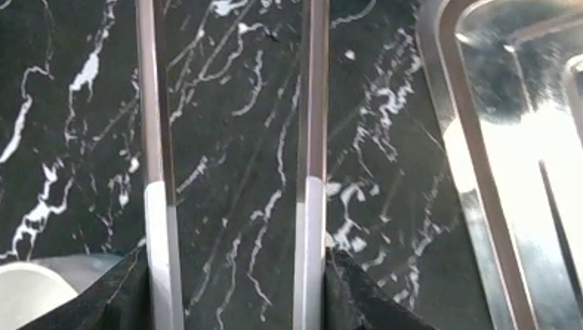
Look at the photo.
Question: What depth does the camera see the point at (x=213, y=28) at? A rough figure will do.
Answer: 15 inches

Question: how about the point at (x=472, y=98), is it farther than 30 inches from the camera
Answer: no

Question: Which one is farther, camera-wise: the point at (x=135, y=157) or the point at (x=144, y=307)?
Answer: the point at (x=135, y=157)

